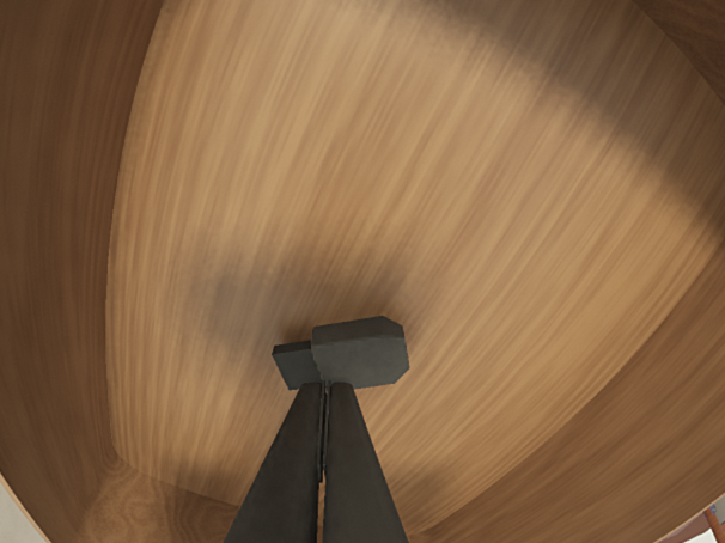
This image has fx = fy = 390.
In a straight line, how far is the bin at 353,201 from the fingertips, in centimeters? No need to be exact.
6 cm
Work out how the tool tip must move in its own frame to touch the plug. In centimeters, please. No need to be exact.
right by 1 cm, up by 1 cm and forward by 1 cm
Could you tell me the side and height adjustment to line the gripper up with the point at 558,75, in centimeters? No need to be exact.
right by 7 cm and up by 10 cm
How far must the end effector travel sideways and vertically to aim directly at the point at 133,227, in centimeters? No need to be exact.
left by 6 cm and up by 5 cm
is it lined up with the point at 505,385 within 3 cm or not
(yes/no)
no
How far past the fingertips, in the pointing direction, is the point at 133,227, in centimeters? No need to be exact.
2 cm
